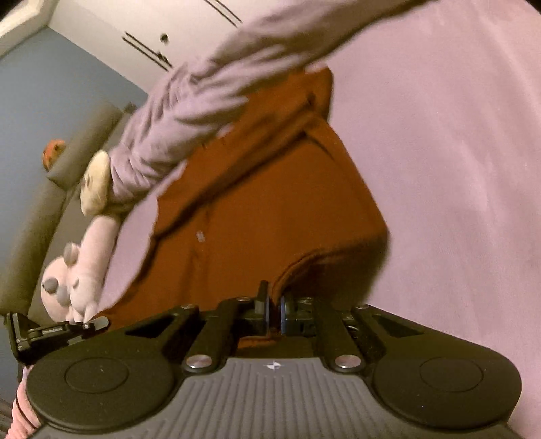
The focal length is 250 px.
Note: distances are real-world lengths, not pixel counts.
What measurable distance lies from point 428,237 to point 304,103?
0.245m

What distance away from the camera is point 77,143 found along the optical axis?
1.296 m

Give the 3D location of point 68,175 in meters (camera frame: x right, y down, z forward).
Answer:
(-1.354, -0.344, 1.234)

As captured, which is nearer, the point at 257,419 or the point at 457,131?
the point at 257,419

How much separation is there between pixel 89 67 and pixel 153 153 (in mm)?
2357

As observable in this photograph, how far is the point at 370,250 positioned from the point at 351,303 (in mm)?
42

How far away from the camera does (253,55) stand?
44.4 centimetres

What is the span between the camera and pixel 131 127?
3.404 ft

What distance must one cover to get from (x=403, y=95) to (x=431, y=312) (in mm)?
223

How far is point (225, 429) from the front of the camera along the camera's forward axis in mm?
35

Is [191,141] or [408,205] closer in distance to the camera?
[408,205]

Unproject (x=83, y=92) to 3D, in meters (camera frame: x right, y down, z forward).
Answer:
(-1.826, -1.299, 1.635)

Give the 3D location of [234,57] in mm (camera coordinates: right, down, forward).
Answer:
(-89, -381, 470)

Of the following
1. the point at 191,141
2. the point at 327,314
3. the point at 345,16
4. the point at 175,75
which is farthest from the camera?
the point at 175,75

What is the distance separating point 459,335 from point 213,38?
8.166 ft

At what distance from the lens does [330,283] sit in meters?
0.169

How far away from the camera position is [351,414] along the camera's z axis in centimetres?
3.8

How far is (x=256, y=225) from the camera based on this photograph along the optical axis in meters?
0.280

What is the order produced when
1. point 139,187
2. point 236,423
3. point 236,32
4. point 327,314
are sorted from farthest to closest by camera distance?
point 139,187 > point 236,32 > point 327,314 > point 236,423

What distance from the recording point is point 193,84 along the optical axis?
61.3 cm

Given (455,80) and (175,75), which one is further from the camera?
(175,75)

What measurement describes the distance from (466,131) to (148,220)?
2.405 feet

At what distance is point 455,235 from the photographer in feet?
0.450
